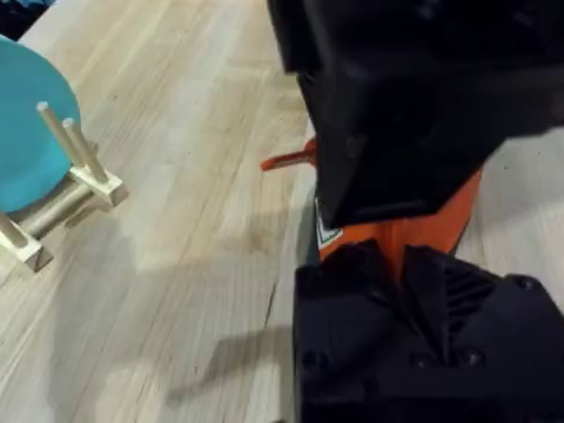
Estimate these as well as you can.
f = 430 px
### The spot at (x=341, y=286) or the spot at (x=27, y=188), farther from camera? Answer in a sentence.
The spot at (x=27, y=188) is the more distant one.

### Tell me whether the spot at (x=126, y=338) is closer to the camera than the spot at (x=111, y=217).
yes

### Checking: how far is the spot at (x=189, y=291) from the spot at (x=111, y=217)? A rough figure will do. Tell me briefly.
87mm or so.

